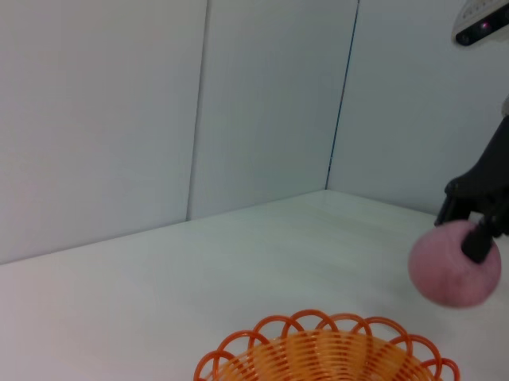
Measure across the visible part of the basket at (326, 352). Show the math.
Real size ≈ 13.2 cm
Edge pixels: (220, 345), (433, 345)
Size in pixels = 433 − 220 = 213 px
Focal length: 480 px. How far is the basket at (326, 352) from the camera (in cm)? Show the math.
Depth = focal length × real size ÷ size in pixels = 480 × 13.2 ÷ 213 = 29.7 cm
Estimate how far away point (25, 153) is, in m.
0.435
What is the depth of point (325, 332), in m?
0.322
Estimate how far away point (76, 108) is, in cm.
45.8
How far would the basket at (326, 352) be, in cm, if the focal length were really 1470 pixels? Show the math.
Depth = focal length × real size ÷ size in pixels = 1470 × 13.2 ÷ 213 = 91.1 cm
